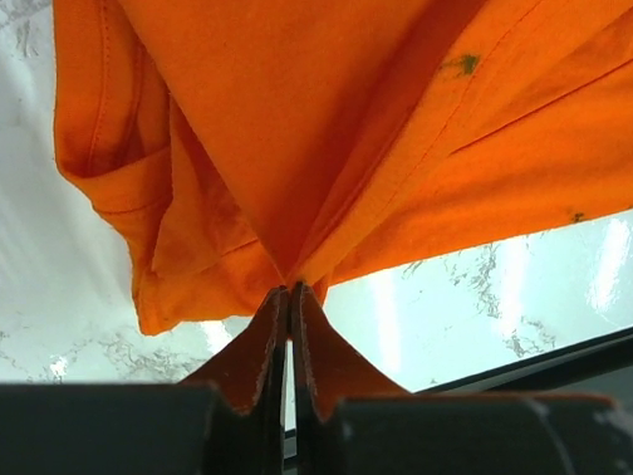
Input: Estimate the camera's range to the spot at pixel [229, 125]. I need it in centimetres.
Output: 15.5 centimetres
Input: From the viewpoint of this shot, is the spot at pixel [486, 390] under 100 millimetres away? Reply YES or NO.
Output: NO
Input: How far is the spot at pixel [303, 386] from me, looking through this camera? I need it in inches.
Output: 3.1 inches
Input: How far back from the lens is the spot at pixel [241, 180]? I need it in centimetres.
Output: 16.3 centimetres
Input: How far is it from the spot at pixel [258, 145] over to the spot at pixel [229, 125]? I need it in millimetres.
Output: 12 millimetres
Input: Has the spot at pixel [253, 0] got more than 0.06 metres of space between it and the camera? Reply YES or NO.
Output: YES
